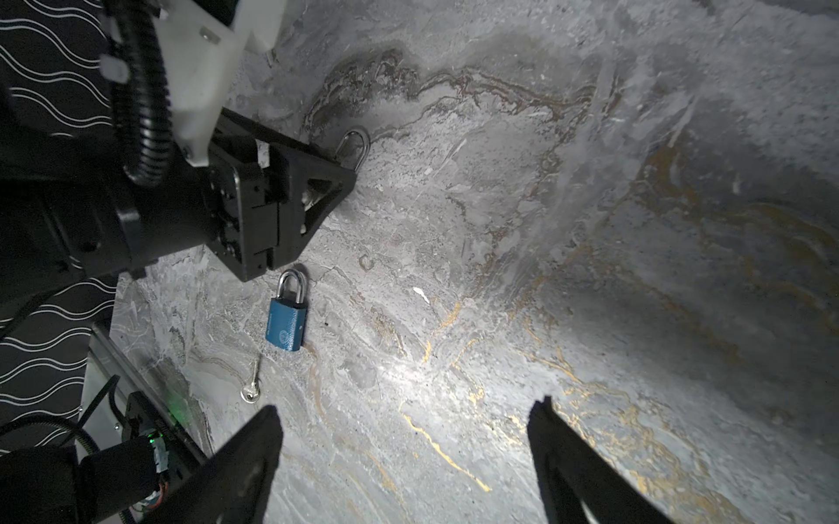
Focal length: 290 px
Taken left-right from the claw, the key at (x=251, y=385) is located 5.6 inches left.
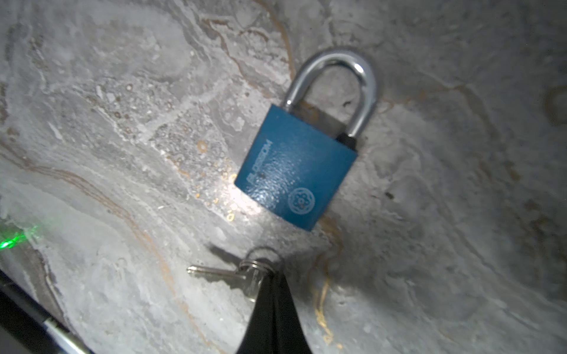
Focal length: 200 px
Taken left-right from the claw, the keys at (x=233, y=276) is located 0.8 inches left.
